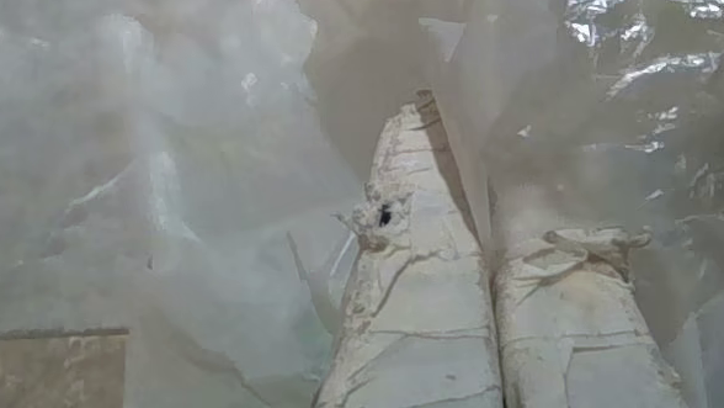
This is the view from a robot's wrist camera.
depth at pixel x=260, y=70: 85.7 centimetres.
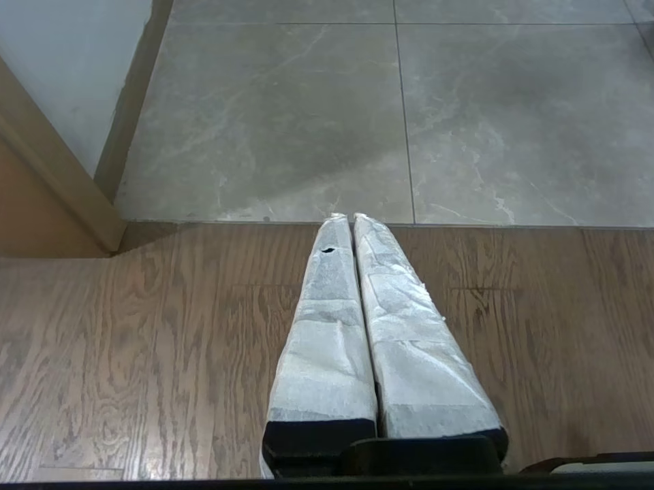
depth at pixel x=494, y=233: 84.7 centimetres.
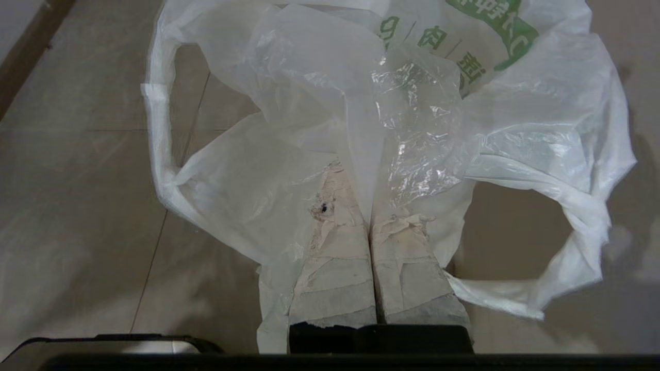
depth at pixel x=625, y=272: 65.5 centimetres.
